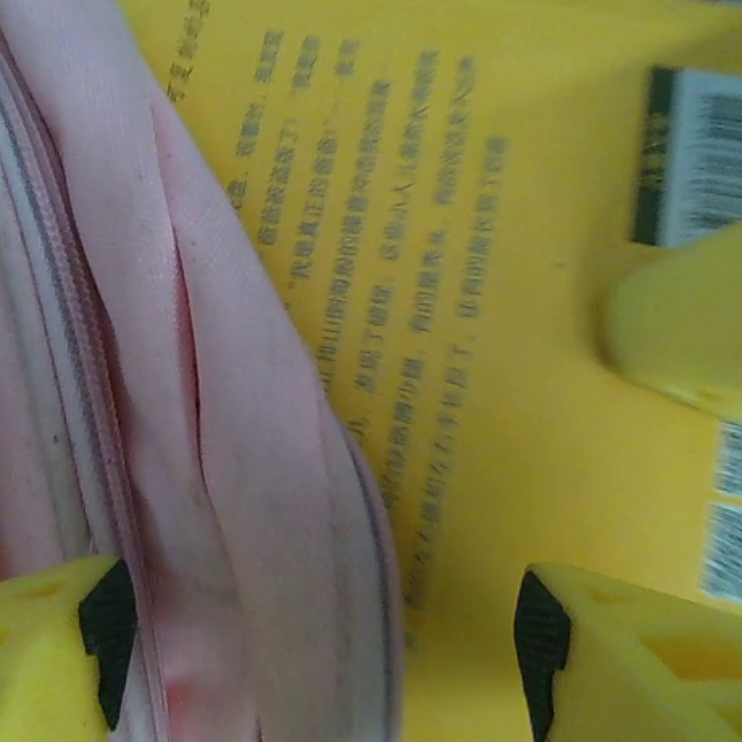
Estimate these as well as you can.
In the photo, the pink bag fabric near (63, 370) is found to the left of the gripper.
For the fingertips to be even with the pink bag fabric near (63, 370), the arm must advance 2.6 centimetres.
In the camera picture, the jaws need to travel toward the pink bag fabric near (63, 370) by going up.
